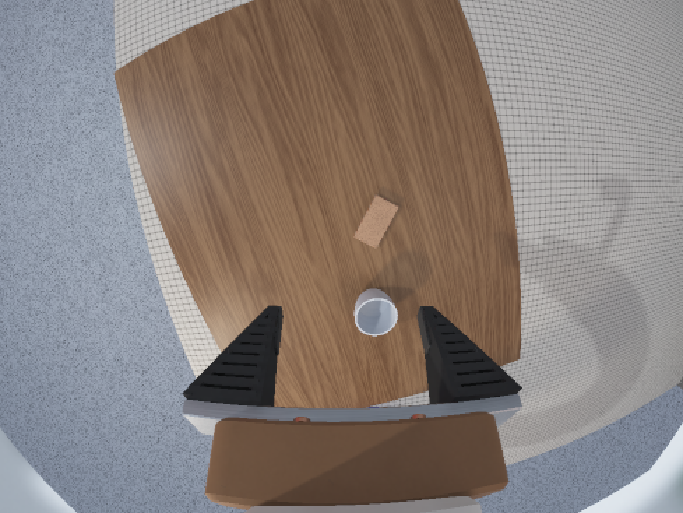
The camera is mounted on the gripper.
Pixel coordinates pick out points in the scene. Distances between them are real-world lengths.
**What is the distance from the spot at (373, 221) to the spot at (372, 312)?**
Approx. 10.5 cm

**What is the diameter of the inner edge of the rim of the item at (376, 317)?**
Approx. 4.1 cm

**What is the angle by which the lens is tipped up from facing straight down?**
Approx. 19 deg

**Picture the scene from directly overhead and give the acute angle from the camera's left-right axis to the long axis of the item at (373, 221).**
Approx. 63 deg

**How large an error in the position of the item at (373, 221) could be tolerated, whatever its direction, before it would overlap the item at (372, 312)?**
Approx. 4.5 cm

